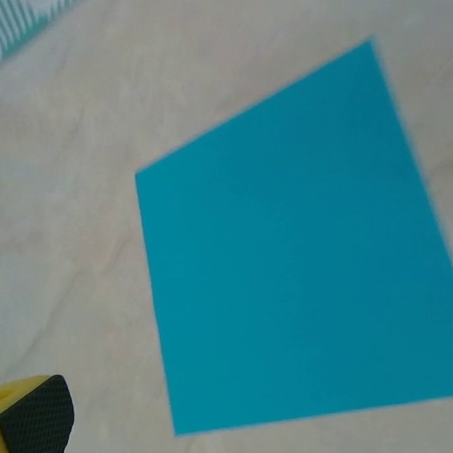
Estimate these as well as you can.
how far left or right do the fingers have to go to be in line with the teal paper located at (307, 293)
(in cm)
2.6 to the right
Can you tell how far the teal paper is from the camera (cm)? Digits only.
23.0
